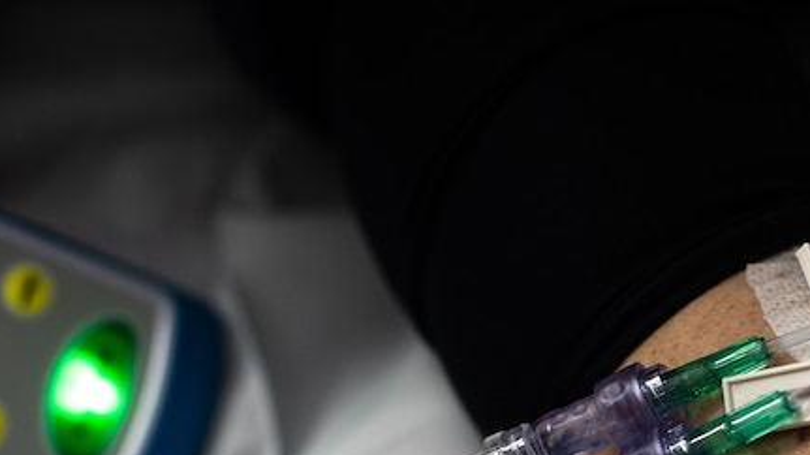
distance from the green needleless connector at <709, 373> to the purple luer lock connector at <576, 429>?
~2.8cm

Camera distance of the green needleless connector at <709, 373>?
~32.1cm

What's the distance from my viewpoint to the surface at <267, 251>?
~50.9cm

Please identify which of the surface at <217, 196> and the surface at <660, 454> is nearest the camera.
the surface at <660, 454>

